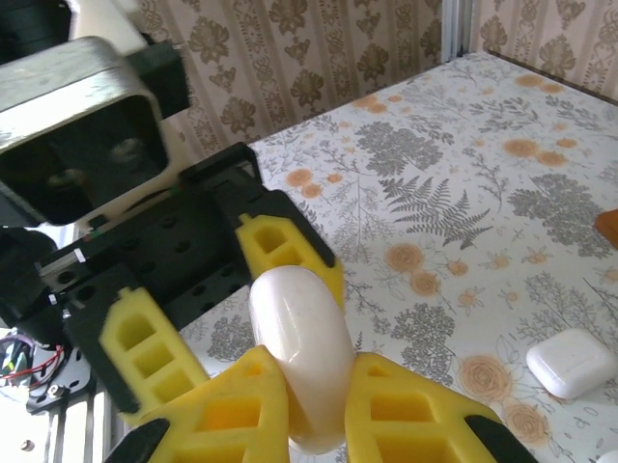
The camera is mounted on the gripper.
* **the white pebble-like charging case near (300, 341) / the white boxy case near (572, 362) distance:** 12 in
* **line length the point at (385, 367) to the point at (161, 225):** 4 in
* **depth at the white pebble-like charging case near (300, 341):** 3 in
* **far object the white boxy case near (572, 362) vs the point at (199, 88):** The point at (199, 88)
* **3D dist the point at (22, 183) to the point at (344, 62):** 28 in
